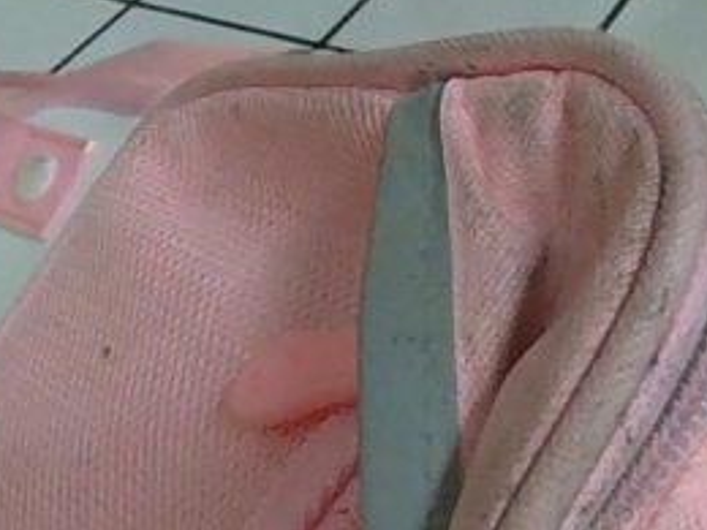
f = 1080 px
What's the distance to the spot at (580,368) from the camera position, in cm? 9.2 centimeters from the camera.
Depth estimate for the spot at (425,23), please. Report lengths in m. Depth: 0.435 meters.
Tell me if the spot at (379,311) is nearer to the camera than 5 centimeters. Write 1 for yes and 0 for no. 0
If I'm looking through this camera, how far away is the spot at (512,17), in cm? Around 42.6 centimeters.
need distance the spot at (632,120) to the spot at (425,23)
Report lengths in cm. approx 33.3 centimeters
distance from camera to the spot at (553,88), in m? Depth: 0.122 meters.
